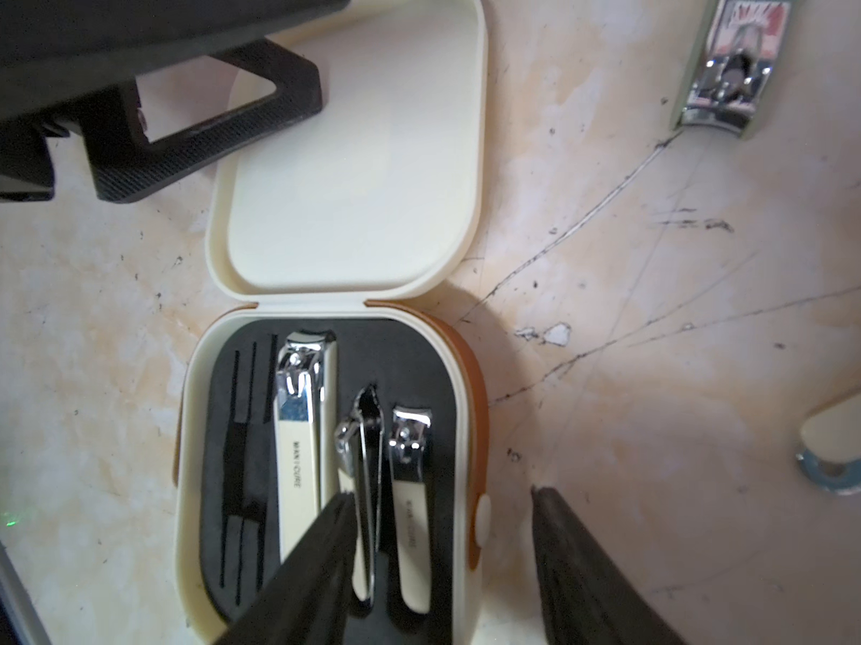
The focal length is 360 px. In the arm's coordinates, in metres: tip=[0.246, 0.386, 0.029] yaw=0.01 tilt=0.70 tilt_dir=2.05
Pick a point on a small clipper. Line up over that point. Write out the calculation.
Small clipper: pixel (412, 502)
Going straight down, the gripper lands at: (440, 521)
Error right in the image ≈ -0.008 m
Error up in the image ≈ 0.003 m
Image right, in the arm's axes = (cos(yaw), sin(yaw)) = (cos(0.01), sin(0.01)) = (1.000, 0.010)
Image up, in the arm's axes = (-sin(yaw), cos(yaw)) = (-0.010, 1.000)
Move = error right × image right + error up × image up = -0.008 × (1.000, 0.010) + 0.003 × (-0.010, 1.000) = (-0.008, 0.003) m
Target = tip + move = (0.246, 0.386) + (-0.008, 0.003) = (0.238, 0.389) m
Distance to move = √((-0.008)² + 0.003²) = 0.009 m
Already lined up (within 0.02 m)? 0.009 < 0.02, so yes
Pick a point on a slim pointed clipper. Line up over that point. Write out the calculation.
Slim pointed clipper: pixel (366, 475)
Going straight down, the gripper lands at: (440, 521)
Error right in the image ≈ -0.023 m
Error up in the image ≈ 0.009 m
Image right, in the arm's axes = (cos(yaw), sin(yaw)) = (cos(0.01), sin(0.01)) = (1.000, 0.010)
Image up, in the arm's axes = (-sin(yaw), cos(yaw)) = (-0.010, 1.000)
Move = error right × image right + error up × image up = -0.023 × (1.000, 0.010) + 0.009 × (-0.010, 1.000) = (-0.023, 0.009) m
Target = tip + move = (0.246, 0.386) + (-0.023, 0.009) = (0.223, 0.395) m
Distance to move = √((-0.023)² + 0.009²) = 0.025 m
Already lined up (within 0.02 m)? 0.025 ≥ 0.02, so no
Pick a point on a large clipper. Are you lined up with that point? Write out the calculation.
Large clipper: pixel (300, 446)
Going straight down, the gripper lands at: (440, 521)
Error right in the image ≈ -0.043 m
Error up in the image ≈ 0.015 m
Image right, in the arm's axes = (cos(yaw), sin(yaw)) = (cos(0.01), sin(0.01)) = (1.000, 0.010)
Image up, in the arm's axes = (-sin(yaw), cos(yaw)) = (-0.010, 1.000)
Move = error right × image right + error up × image up = -0.043 × (1.000, 0.010) + 0.015 × (-0.010, 1.000) = (-0.043, 0.015) m
Target = tip + move = (0.246, 0.386) + (-0.043, 0.015) = (0.203, 0.401) m
Distance to move = √((-0.043)² + 0.015²) = 0.046 m
Lined up (within 0.02 m)? 0.046 ≥ 0.02, so no
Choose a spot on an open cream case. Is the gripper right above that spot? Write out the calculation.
Open cream case: pixel (194, 424)
Going straight down, the gripper lands at: (440, 521)
Error right in the image ≈ -0.092 m
Error up in the image ≈ 0.019 m
Image right, in the arm's axes = (cos(yaw), sin(yaw)) = (cos(0.01), sin(0.01)) = (1.000, 0.010)
Image up, in the arm's axes = (-sin(yaw), cos(yaw)) = (-0.010, 1.000)
Move = error right × image right + error up × image up = -0.092 × (1.000, 0.010) + 0.019 × (-0.010, 1.000) = (-0.092, 0.018) m
Target = tip + move = (0.246, 0.386) + (-0.092, 0.018) = (0.154, 0.404) m
Distance to move = √((-0.092)² + 0.018²) = 0.094 m
Lined up (within 0.02 m)? 0.094 ≥ 0.02, so no
